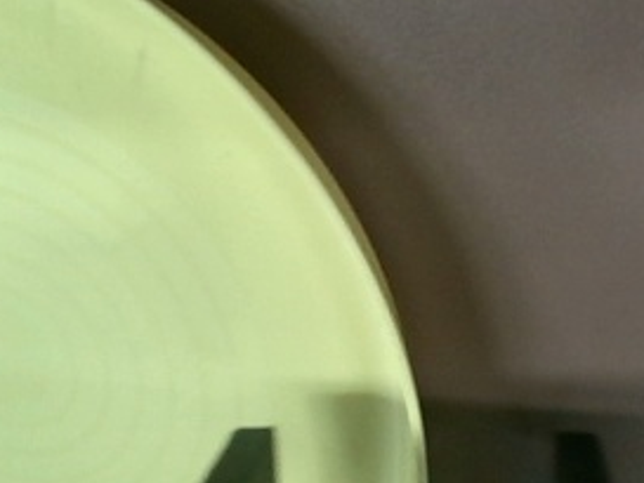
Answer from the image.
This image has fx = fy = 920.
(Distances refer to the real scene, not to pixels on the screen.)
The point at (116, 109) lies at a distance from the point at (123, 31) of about 14 millimeters.
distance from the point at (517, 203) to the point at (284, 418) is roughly 59 millimeters
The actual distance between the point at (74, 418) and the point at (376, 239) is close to 75 millimeters.
